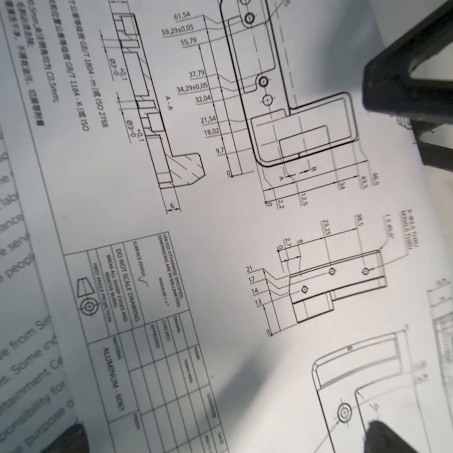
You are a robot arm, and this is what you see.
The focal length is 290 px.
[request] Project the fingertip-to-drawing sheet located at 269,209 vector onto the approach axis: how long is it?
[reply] 6.5 cm.
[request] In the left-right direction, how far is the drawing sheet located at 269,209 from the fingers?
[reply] 2.2 cm right.
